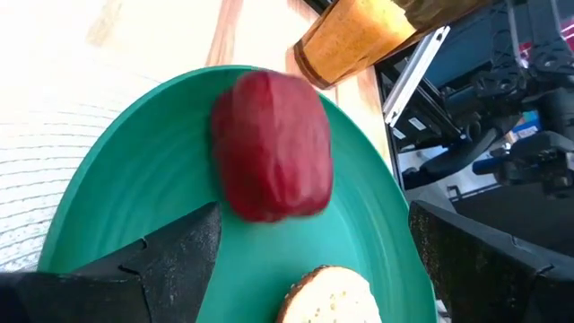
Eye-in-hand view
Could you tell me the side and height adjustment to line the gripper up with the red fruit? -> 1.8 centimetres left, 1.7 centimetres up
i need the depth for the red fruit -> about 13.3 centimetres
